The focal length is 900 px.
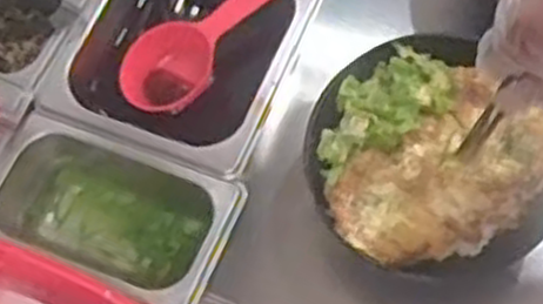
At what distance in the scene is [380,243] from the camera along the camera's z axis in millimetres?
593

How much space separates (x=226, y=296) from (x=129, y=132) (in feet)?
0.450

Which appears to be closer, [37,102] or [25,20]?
[37,102]

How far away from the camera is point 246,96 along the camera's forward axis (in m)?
0.714

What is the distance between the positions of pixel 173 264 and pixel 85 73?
0.157 meters

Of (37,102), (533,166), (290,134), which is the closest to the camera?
(533,166)

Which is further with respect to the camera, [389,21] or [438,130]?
[389,21]

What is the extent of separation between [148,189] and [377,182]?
0.186 metres

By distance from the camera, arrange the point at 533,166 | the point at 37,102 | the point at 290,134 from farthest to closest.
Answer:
the point at 290,134 → the point at 37,102 → the point at 533,166

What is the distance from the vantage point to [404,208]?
23.67 inches

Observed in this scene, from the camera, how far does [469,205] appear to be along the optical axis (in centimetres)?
60.2

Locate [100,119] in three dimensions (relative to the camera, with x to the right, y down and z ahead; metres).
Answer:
(-0.120, -0.023, 0.662)

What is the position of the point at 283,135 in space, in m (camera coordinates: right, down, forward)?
(0.011, -0.013, 0.744)

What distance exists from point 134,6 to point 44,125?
117 mm

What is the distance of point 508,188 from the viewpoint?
0.610 m

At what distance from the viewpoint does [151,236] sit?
0.675 metres

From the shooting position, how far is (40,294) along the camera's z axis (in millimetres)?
653

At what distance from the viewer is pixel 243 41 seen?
2.351 ft

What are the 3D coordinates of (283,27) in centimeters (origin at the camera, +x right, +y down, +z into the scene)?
(1.0, -9.7, 71.3)

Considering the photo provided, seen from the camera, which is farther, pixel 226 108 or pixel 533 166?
pixel 226 108

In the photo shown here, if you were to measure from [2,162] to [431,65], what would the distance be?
31.5 centimetres

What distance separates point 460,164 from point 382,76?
86 millimetres

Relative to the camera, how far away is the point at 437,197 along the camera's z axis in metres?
0.602
